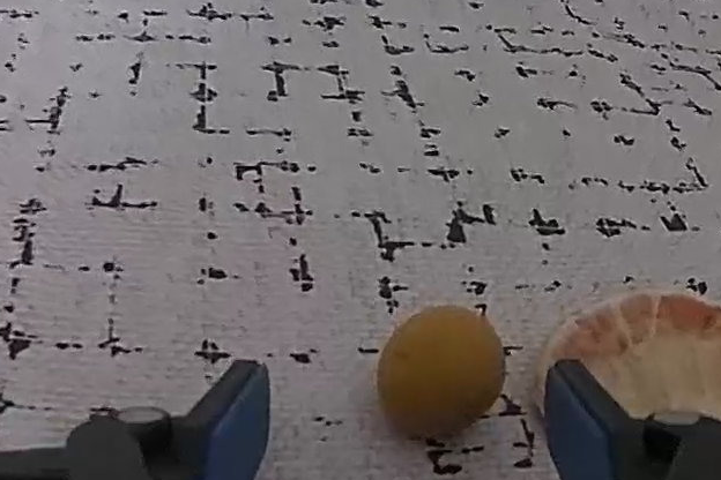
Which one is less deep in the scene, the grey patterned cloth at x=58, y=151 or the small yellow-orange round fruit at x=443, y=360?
the small yellow-orange round fruit

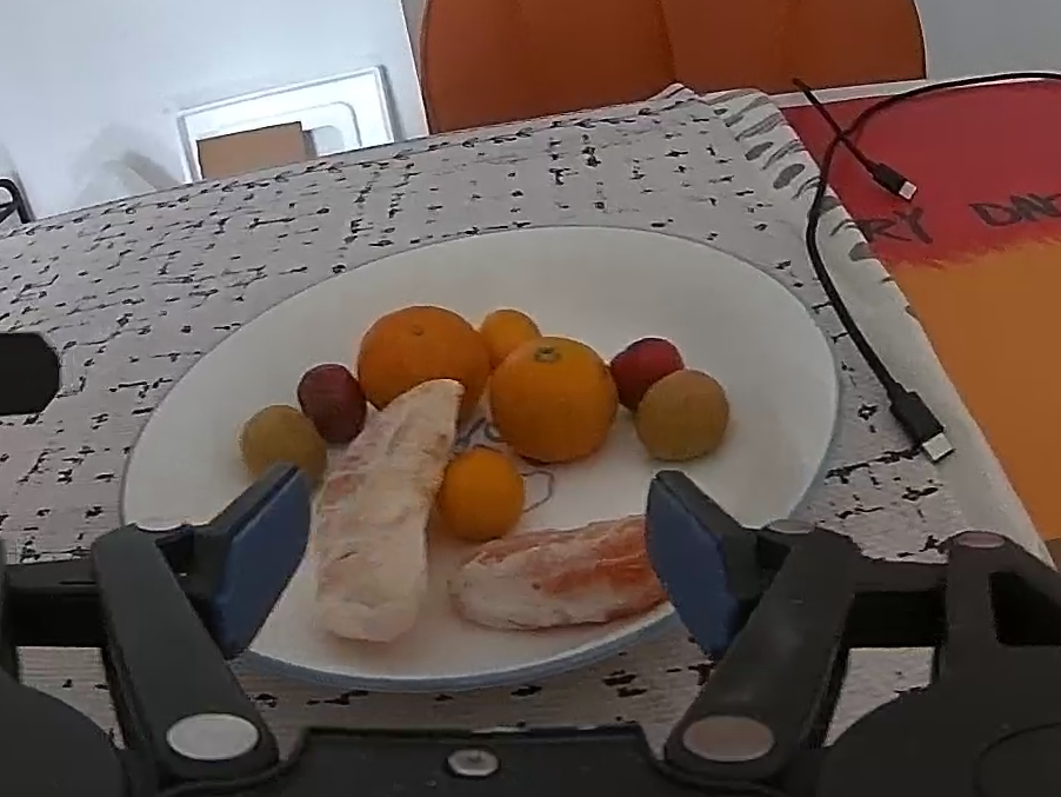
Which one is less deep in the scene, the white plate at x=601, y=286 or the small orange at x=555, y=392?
the small orange

